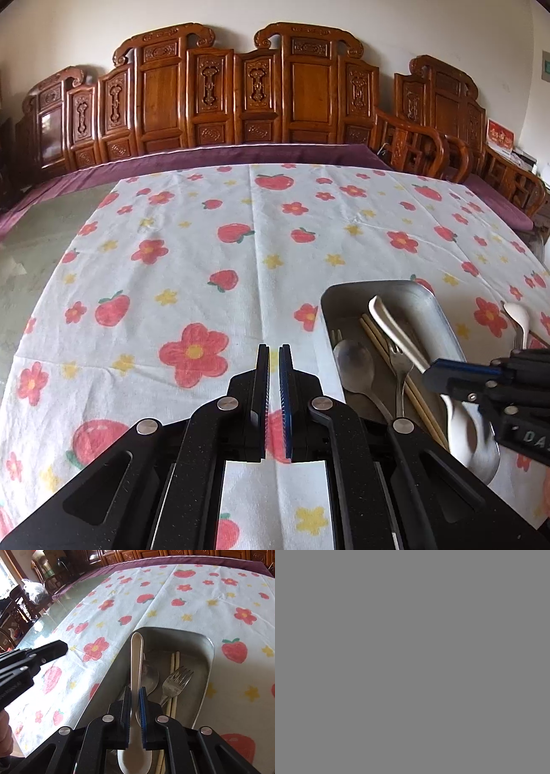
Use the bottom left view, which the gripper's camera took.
- More than 95 millimeters between the camera and the fork near <175, 682>? Return JSON.
- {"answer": true}
- Hey, which is nearer the camera, the spot at <213, 575> or the metal tray near <201, 676>? Return JSON.
- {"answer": "metal tray near <201, 676>"}
- Range to the spot at <75, 568> (mm)? A rough figure will do. Return JSON.
- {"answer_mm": 1415}
